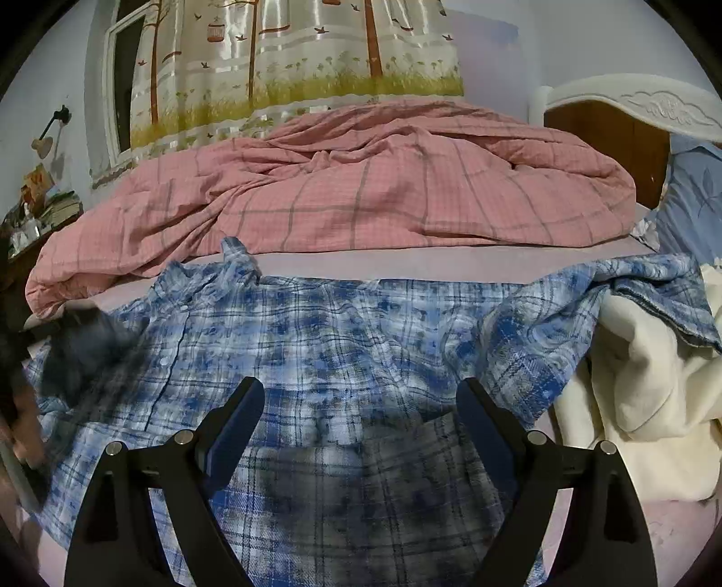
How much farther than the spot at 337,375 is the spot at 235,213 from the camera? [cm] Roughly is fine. 24cm
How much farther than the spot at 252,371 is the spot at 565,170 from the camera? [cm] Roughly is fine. 21cm
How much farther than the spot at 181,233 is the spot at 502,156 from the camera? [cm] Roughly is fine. 7cm
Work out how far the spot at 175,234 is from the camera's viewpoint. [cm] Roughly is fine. 44cm
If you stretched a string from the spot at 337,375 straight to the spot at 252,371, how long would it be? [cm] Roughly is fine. 8cm
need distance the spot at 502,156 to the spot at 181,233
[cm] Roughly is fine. 70cm
